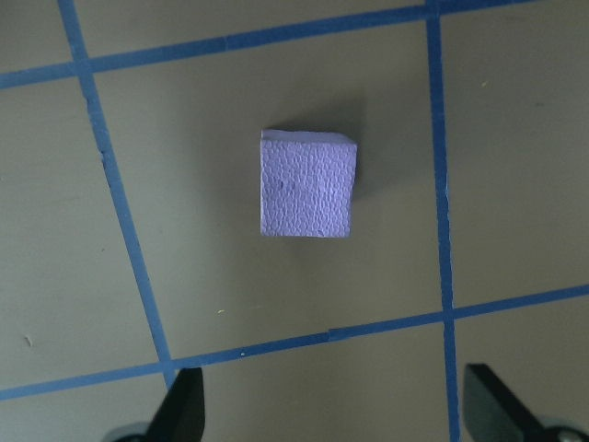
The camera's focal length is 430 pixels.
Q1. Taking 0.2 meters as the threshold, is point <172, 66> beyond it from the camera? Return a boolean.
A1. True

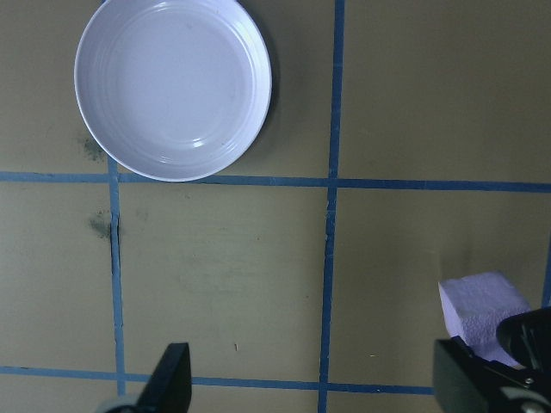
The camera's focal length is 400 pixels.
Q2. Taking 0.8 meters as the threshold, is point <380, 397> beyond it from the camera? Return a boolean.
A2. False

